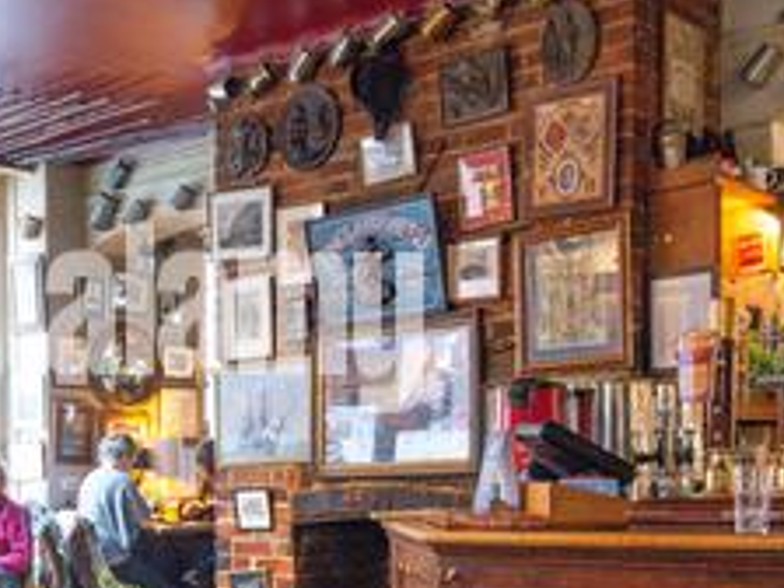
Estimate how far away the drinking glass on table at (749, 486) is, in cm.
238.7
